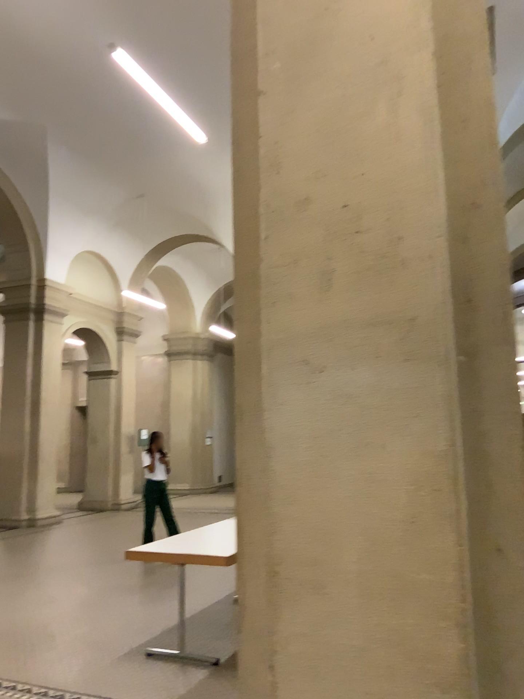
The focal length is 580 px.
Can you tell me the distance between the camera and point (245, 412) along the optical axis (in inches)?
77.0

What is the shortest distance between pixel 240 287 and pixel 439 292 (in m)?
0.72

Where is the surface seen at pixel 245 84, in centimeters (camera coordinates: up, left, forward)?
(97, 6, 215)

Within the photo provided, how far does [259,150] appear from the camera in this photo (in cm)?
191

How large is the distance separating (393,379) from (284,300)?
41cm

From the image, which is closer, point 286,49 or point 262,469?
point 262,469

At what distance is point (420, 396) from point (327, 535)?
47 centimetres

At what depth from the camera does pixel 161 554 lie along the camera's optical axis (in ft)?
13.1

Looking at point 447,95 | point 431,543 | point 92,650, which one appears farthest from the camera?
point 92,650

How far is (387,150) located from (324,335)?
1.93 ft

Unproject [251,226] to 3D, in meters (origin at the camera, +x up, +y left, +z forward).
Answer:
(0.41, 0.04, 2.00)

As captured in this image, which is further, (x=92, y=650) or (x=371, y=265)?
(x=92, y=650)

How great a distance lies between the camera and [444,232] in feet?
5.63

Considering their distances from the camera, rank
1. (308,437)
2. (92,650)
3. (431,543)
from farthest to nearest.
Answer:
(92,650), (308,437), (431,543)

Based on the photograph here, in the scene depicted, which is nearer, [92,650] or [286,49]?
[286,49]

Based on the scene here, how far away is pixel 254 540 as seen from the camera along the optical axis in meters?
1.82

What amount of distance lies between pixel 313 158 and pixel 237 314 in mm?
588

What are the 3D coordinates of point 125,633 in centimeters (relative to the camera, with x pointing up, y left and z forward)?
(-216, 104, 441)

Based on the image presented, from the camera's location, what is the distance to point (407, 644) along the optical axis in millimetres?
1530

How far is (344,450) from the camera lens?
1666mm

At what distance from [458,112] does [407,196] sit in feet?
1.32

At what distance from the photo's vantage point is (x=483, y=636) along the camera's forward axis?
1.64m

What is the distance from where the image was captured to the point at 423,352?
162cm
